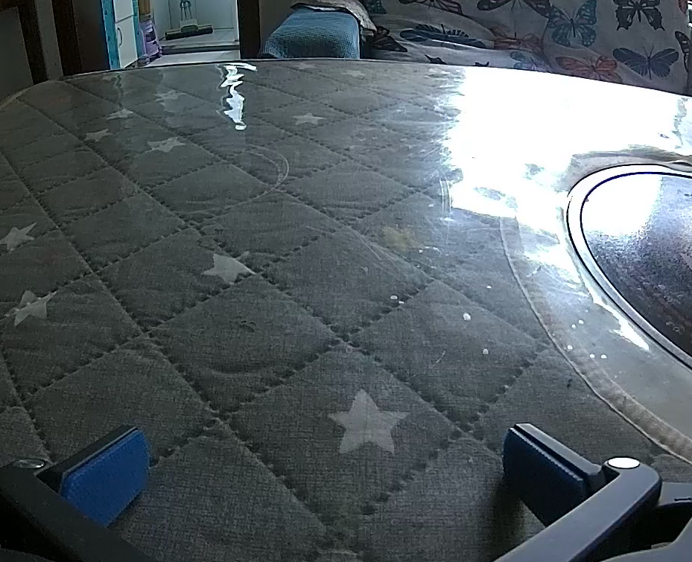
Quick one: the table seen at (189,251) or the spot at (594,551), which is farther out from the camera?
table seen at (189,251)
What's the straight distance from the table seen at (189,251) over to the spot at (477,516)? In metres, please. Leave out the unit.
0.173
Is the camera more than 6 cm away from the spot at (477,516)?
Yep
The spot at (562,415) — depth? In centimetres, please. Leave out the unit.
17.3
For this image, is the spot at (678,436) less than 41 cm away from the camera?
Yep
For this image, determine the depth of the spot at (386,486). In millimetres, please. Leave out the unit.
152
